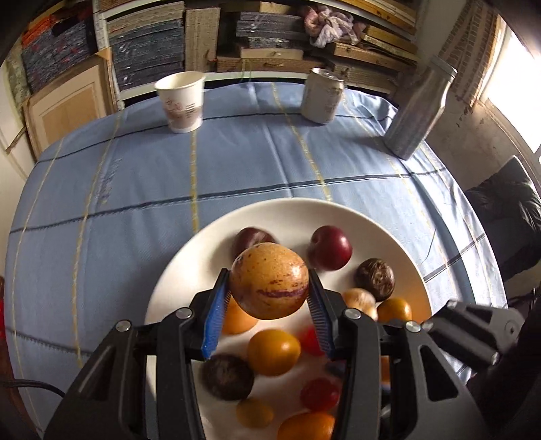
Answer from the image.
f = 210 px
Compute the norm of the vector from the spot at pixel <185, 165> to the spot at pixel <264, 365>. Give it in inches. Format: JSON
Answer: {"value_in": 9.4}
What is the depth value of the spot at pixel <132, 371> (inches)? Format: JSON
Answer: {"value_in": 1.9}
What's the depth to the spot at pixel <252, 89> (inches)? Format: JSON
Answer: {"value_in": 13.8}
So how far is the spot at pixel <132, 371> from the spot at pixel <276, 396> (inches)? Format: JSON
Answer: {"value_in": 5.1}
